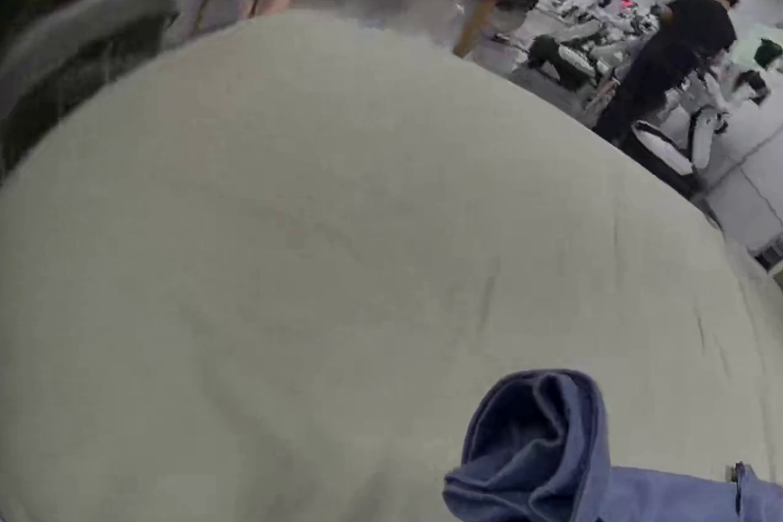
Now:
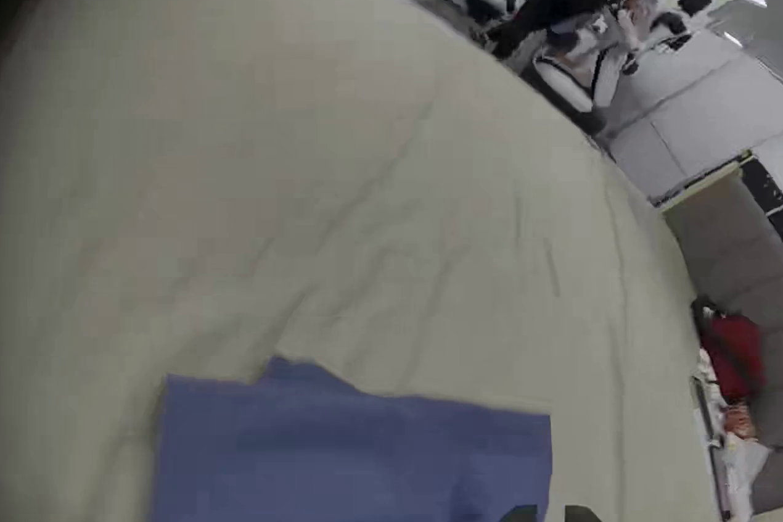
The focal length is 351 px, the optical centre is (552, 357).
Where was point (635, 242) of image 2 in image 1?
[760, 318]
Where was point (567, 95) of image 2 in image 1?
[669, 160]
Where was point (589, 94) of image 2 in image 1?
[687, 157]
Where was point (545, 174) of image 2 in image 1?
[696, 279]
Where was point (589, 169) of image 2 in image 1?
[718, 258]
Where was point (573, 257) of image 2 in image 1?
[726, 347]
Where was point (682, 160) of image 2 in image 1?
[778, 208]
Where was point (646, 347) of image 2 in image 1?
[777, 408]
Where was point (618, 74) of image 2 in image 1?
[711, 135]
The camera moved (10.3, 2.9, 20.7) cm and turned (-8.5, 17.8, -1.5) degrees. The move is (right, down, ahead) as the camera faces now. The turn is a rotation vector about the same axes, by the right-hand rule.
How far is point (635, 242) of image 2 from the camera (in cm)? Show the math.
Match in image 1: (760, 318)
Lens distortion: too large to triangulate
Depth by eye ≈ 76.3 cm
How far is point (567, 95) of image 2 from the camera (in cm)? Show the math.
Match in image 1: (669, 160)
Lens distortion: too large to triangulate
Depth by eye ≈ 189.0 cm
